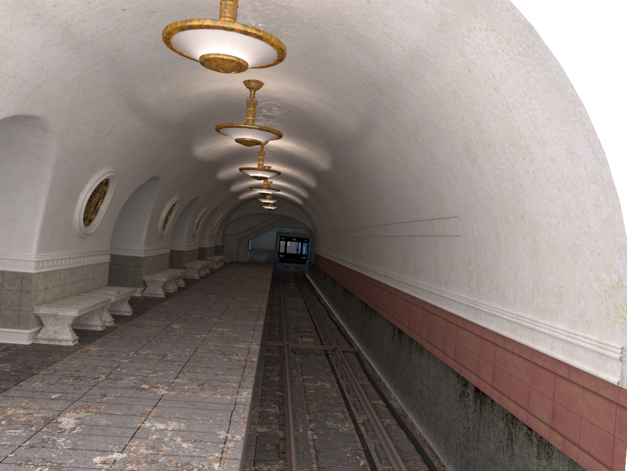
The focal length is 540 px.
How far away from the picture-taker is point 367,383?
10.9 m

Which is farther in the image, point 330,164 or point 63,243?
point 330,164

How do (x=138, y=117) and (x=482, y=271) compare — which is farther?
(x=138, y=117)

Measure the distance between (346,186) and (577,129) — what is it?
9619 millimetres

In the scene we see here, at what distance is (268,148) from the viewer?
14031 millimetres

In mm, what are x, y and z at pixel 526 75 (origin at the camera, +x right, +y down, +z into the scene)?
(1491, -1122, 3805)

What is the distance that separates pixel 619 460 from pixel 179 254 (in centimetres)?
1729

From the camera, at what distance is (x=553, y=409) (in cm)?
435

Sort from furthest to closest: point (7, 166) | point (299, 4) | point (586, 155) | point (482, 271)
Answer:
1. point (7, 166)
2. point (482, 271)
3. point (299, 4)
4. point (586, 155)

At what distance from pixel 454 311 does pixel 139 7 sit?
4.93 meters

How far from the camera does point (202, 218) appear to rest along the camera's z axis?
846 inches

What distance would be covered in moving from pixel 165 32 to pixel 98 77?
2497 millimetres

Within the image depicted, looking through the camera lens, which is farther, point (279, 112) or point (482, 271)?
point (279, 112)

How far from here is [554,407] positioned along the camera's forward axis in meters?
4.33

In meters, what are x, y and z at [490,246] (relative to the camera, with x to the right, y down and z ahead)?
(1.86, 0.12, 5.69)

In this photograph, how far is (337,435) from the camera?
26.7 feet

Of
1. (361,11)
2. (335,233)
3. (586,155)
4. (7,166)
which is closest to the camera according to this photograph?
(586,155)

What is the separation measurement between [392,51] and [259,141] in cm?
320

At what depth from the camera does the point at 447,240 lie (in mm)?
7127

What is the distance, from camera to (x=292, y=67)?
7081 millimetres

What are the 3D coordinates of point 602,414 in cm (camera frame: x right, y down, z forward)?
(198, 122, 372)

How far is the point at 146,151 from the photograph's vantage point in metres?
10.0

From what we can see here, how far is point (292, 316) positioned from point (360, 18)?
16.1 metres
